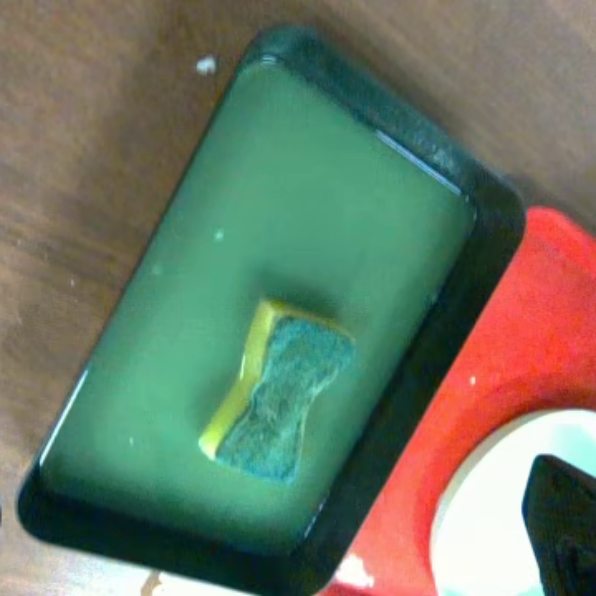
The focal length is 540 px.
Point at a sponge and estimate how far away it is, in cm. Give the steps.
Location: (298, 346)
Endpoints: (244, 471), (312, 315)
Apparent size = sqrt((312 - 244)**2 + (471 - 315)**2) = 170 px
True size ~ 9.4 cm
Depth = focal length * true size / apparent size = 540 * 9.4 / 170 = 29.9 cm
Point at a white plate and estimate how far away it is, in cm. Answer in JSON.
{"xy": [482, 555], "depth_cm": 39.7}
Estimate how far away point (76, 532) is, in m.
0.281
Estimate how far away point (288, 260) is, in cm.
30.5
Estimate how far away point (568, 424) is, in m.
0.397
